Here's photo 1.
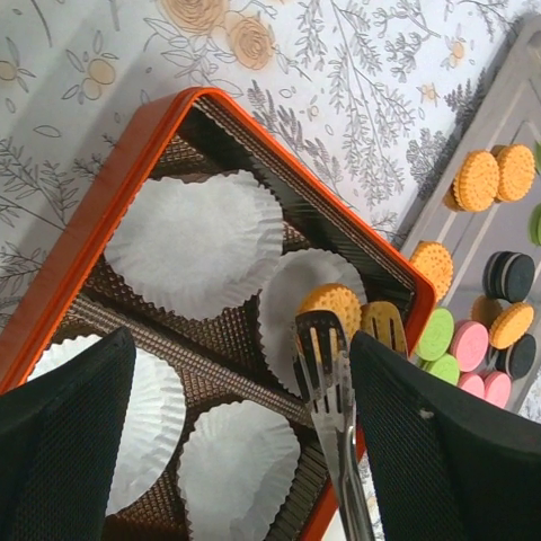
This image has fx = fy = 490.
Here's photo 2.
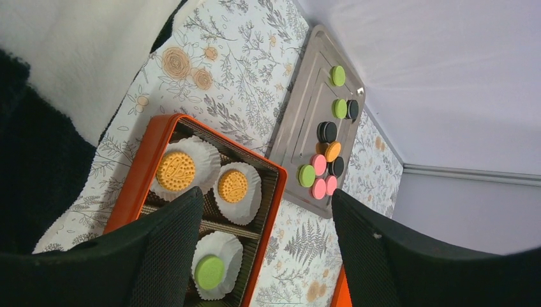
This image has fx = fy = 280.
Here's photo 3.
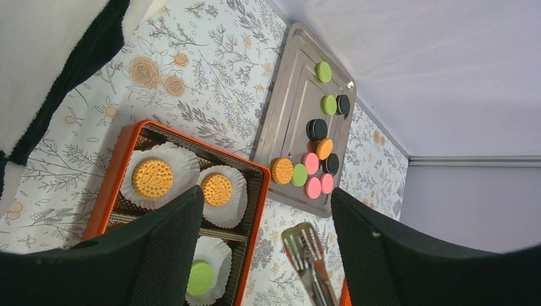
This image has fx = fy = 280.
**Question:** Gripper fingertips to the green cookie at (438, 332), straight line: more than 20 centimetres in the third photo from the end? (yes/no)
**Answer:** yes

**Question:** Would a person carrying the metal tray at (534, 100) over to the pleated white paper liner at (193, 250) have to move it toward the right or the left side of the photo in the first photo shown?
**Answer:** left

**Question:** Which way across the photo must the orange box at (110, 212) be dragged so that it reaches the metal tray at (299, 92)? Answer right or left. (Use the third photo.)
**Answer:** right

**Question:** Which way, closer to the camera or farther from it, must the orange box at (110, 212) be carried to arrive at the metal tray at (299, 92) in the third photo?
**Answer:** farther

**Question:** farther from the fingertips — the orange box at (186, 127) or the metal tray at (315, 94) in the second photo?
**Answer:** metal tray

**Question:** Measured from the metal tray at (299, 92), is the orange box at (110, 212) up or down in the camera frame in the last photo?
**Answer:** down

